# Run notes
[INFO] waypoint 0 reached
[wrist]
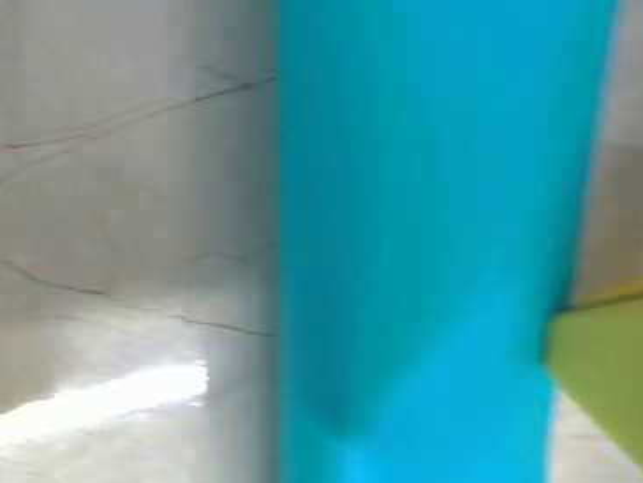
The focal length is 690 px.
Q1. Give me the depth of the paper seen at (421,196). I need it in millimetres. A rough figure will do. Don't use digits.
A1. One hundred thirty-three millimetres.

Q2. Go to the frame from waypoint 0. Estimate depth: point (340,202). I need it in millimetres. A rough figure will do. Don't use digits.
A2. One hundred twenty-five millimetres.

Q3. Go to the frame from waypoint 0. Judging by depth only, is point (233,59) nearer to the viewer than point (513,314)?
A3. Yes.

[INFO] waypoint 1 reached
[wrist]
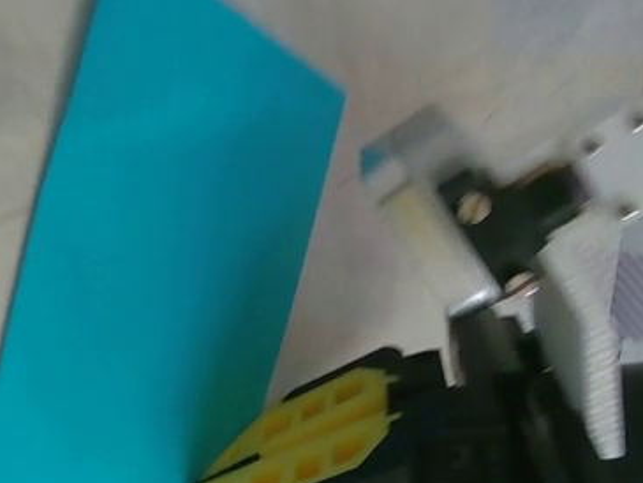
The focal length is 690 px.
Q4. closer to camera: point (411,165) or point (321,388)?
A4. Point (411,165).

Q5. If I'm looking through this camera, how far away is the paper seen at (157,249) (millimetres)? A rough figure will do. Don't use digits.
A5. One hundred sixty-two millimetres.

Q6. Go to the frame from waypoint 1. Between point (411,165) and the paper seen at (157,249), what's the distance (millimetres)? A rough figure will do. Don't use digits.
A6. Sixty-three millimetres.

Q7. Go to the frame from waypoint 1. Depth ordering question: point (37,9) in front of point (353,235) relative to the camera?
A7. Yes.

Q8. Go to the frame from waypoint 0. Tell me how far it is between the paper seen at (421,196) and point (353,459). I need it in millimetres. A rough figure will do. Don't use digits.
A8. Fifty-four millimetres.

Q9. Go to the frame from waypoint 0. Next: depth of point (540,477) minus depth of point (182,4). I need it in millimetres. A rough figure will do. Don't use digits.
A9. Seventy-three millimetres.

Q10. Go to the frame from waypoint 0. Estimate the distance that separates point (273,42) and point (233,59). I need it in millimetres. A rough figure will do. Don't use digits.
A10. Seven millimetres.

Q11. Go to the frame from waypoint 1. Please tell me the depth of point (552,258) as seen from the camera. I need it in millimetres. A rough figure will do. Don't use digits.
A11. One hundred thirty-eight millimetres.

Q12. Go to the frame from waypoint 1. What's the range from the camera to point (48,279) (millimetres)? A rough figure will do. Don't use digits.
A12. One hundred thirty-eight millimetres.

